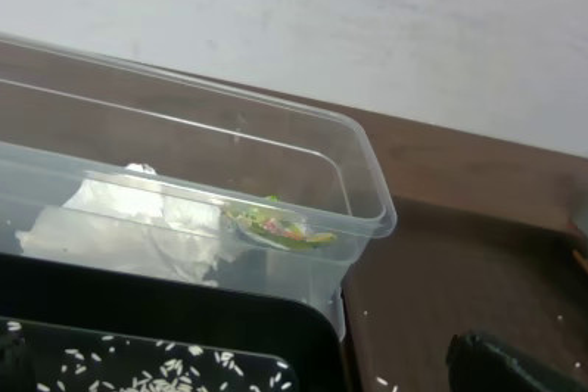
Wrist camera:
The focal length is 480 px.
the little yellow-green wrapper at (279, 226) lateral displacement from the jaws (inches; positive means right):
+0.8
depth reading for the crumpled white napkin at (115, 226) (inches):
10.0
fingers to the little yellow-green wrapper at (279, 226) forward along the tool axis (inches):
5.5
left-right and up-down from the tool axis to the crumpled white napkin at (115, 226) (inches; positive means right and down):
[-2.5, +2.3]
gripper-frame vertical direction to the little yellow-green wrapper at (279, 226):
down
